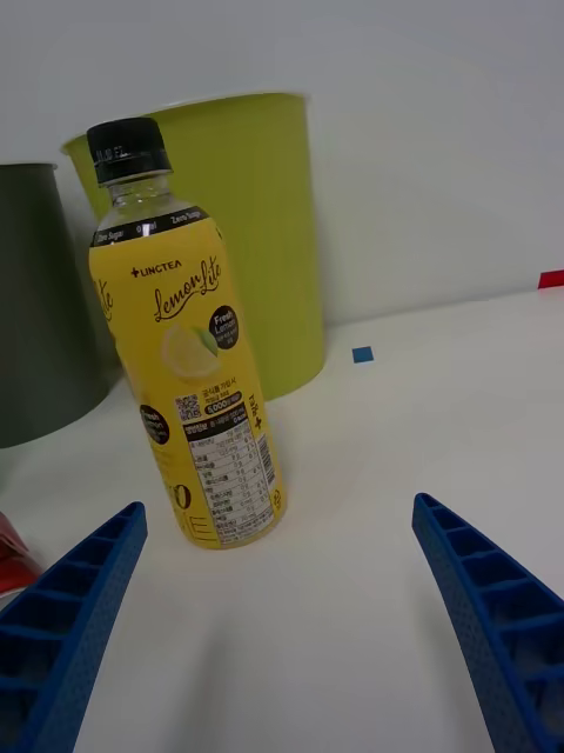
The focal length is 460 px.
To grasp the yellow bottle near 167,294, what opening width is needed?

Approximately 5.8 centimetres.

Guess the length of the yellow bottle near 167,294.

Approximately 20.5 centimetres.

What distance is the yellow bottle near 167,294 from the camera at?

Approximately 19.0 centimetres.

